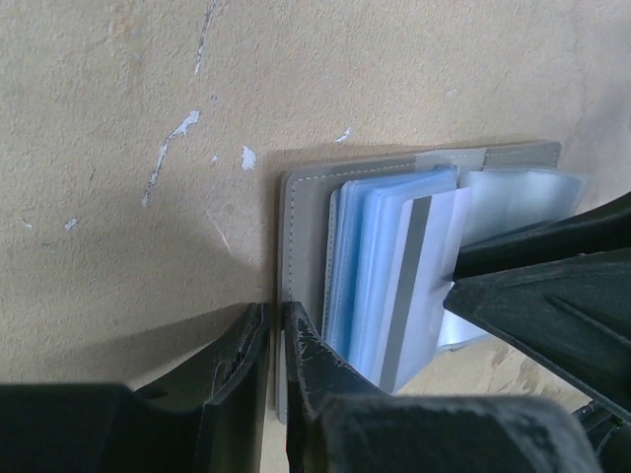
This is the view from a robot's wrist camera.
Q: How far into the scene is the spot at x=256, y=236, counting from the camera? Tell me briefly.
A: 141 mm or so.
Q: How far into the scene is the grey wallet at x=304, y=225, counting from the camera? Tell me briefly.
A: 145 mm or so.
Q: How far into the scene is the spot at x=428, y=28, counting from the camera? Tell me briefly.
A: 154 mm or so.
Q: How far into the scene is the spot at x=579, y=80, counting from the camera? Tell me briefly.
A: 218 mm or so.
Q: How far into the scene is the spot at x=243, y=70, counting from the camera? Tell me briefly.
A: 121 mm or so.
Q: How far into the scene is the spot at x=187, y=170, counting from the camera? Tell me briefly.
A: 121 mm or so.
